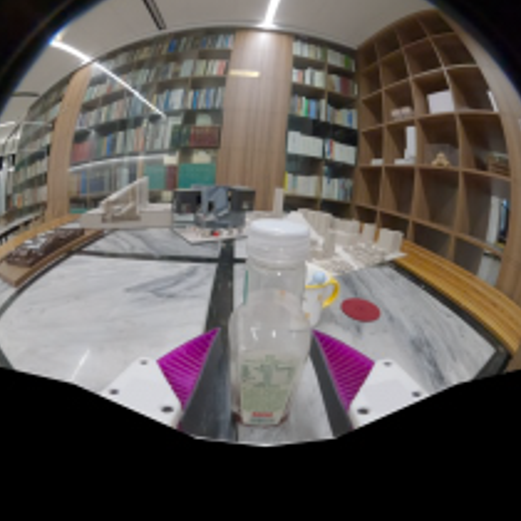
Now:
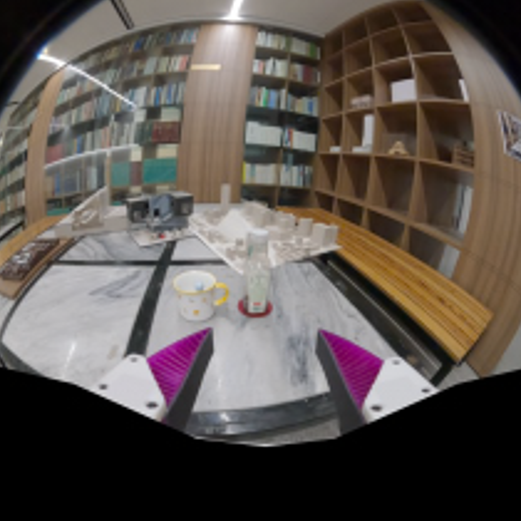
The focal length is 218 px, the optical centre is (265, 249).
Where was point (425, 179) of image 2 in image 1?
[467, 190]
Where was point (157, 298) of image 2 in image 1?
[232, 300]
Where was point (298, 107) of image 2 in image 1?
[338, 119]
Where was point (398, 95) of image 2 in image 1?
[435, 107]
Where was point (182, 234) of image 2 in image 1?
[239, 233]
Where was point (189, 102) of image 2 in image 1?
[229, 108]
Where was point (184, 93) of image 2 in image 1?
[223, 98]
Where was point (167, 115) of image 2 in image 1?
[204, 120]
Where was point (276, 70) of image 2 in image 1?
[315, 80]
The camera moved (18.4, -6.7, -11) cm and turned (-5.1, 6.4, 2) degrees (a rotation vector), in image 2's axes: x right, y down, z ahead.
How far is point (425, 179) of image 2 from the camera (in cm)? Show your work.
In image 1: (467, 190)
Lens distortion: too large to triangulate
Depth: about 122.8 cm
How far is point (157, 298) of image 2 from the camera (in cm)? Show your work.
In image 1: (232, 300)
Lens distortion: too large to triangulate
Depth: about 53.2 cm
